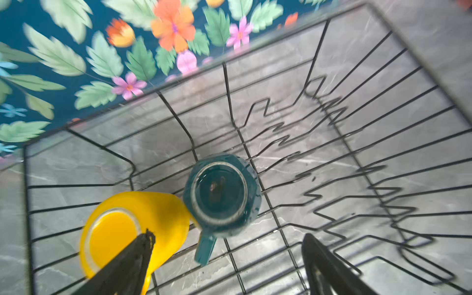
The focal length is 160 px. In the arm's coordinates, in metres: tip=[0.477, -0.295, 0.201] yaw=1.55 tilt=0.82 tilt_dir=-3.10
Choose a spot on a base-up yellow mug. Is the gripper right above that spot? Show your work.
Base-up yellow mug: at (133, 230)
Spot straight below the gripper: (227, 236)
Error right in the image ~ -0.084 m
Error up in the image ~ 0.003 m
Image right, in the arm's axes = (cos(yaw), sin(yaw)) = (cos(1.55), sin(1.55)) = (0.021, 1.000)
Image up, in the arm's axes = (-sin(yaw), cos(yaw)) = (-1.000, 0.021)
Move = error right * image right + error up * image up = -0.084 * (0.021, 1.000) + 0.003 * (-1.000, 0.021) = (-0.005, -0.084) m
Goal = tip + move = (0.477, -0.295) + (-0.005, -0.084) = (0.472, -0.379) m
Distance to move = sqrt((-0.005)**2 + (-0.084)**2) = 0.084 m
Lined up (within 0.02 m)? 0.084 >= 0.02, so no
